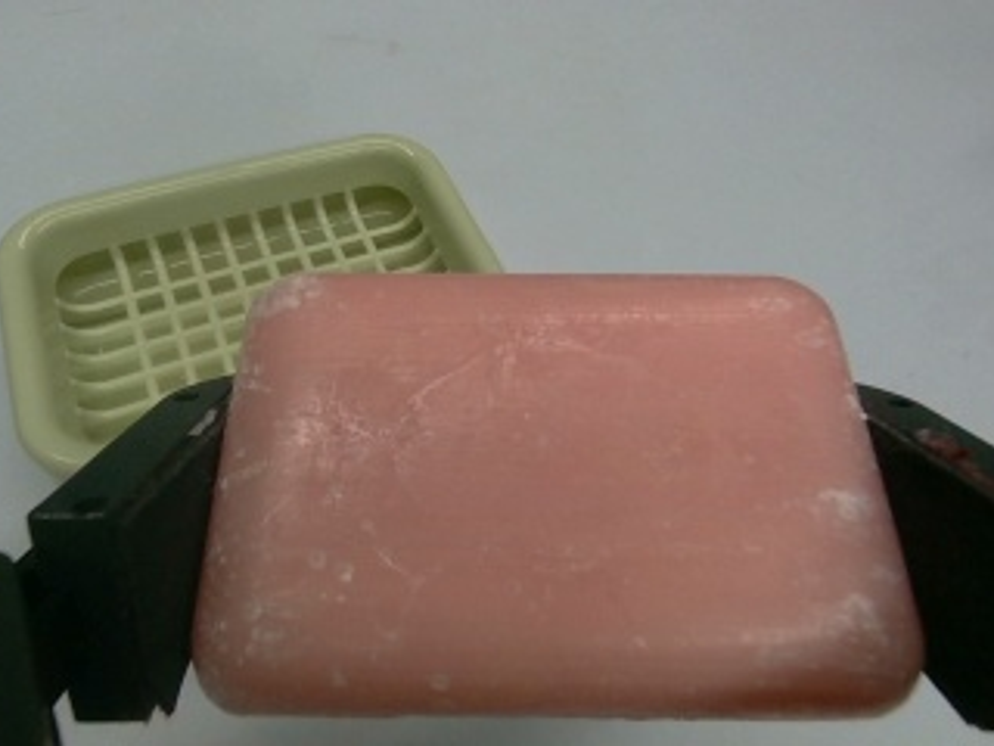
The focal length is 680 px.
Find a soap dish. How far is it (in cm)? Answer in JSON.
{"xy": [135, 265], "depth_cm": 19.1}
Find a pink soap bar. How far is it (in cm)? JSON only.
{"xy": [551, 520], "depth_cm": 6.9}
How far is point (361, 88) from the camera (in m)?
0.264
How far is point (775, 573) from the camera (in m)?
0.067
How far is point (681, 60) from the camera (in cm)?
29.8
